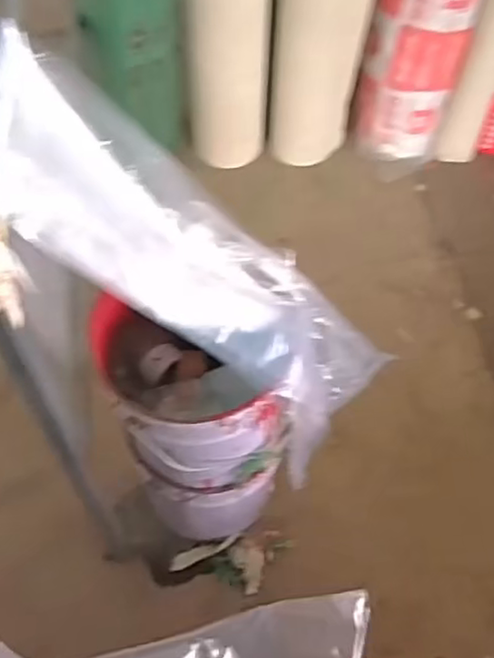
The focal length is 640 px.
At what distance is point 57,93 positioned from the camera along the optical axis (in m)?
0.74

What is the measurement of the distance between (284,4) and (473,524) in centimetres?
138.8

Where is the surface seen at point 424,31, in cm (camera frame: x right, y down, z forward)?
(48.1, -80.7, 166.5)

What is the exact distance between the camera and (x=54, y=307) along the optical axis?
3.422 ft

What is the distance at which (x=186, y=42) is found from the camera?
1661mm

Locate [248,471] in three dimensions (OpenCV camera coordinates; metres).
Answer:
(0.004, 0.229, 1.052)

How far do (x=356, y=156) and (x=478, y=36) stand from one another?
0.50m

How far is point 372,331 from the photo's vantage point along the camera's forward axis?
1757 mm

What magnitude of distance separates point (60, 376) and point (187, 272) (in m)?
0.33

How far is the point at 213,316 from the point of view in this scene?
76.9cm

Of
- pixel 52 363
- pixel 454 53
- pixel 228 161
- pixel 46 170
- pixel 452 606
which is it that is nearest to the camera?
pixel 46 170

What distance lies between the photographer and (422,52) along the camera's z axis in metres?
1.72

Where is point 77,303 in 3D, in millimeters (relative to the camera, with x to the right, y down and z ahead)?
(-285, -45, 1101)

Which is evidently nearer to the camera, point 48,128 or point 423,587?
point 48,128

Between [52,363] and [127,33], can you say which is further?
[127,33]

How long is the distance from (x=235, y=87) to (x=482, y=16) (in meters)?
0.70

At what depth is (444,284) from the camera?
1.85m

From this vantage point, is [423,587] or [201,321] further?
[423,587]

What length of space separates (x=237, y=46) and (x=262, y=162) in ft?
1.33

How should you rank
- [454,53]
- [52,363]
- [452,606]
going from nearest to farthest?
1. [52,363]
2. [452,606]
3. [454,53]

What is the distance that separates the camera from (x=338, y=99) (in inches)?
72.90

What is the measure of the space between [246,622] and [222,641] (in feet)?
0.05

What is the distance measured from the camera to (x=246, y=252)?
0.90 metres
